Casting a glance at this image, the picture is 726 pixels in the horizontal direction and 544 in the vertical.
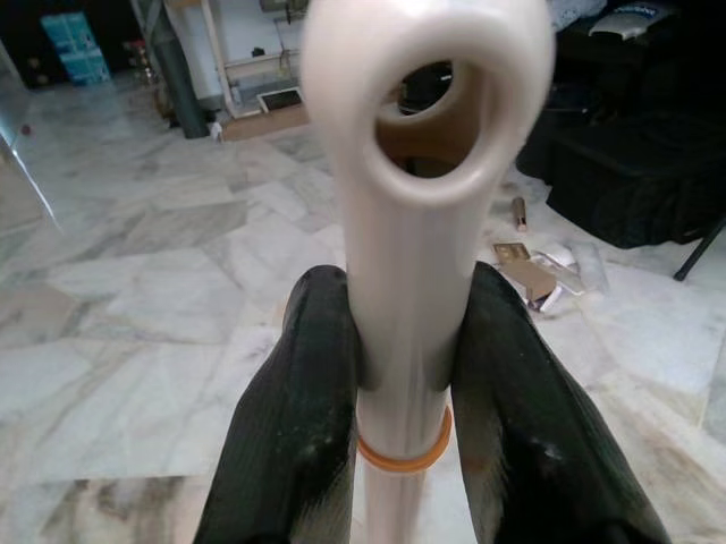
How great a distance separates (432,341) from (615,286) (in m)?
1.30

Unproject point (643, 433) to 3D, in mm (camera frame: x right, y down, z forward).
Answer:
(528, 314, 890)

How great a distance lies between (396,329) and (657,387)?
1.09 meters

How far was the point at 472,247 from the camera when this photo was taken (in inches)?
2.77

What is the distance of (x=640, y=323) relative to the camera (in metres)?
1.10

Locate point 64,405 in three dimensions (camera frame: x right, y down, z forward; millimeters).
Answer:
(-708, 313, 1069)

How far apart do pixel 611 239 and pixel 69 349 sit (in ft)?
5.01

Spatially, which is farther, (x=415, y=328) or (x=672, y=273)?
(x=672, y=273)

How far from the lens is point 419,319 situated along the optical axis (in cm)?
7.5

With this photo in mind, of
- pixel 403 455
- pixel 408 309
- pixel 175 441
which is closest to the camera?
pixel 408 309

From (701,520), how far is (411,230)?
98.4cm

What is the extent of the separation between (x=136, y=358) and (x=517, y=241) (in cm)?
109.9

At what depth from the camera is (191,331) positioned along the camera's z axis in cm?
122.0

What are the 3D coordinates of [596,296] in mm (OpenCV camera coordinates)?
(580, 66, 1183)

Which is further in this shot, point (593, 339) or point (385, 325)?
point (593, 339)

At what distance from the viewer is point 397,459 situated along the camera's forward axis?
0.354 ft

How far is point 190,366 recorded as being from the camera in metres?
1.12

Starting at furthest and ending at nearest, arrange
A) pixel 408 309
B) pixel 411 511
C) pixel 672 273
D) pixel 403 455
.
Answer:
pixel 672 273 > pixel 411 511 > pixel 403 455 > pixel 408 309

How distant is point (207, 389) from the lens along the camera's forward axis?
106.2cm

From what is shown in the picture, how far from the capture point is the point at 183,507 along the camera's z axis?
2.818 ft

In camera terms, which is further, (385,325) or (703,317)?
(703,317)

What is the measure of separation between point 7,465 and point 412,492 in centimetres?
118.1

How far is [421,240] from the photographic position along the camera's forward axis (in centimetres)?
6.5
